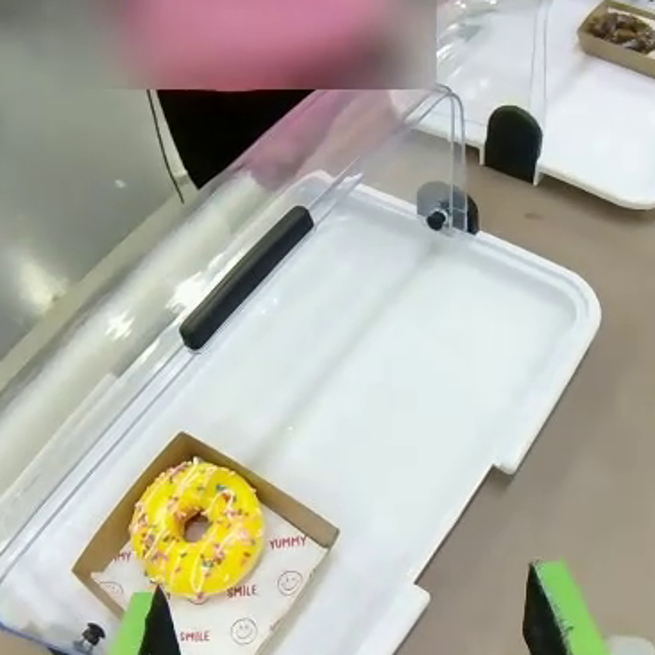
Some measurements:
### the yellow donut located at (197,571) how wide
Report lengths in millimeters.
88 millimeters wide.

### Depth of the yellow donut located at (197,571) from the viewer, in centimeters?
That's 40.4 centimeters.

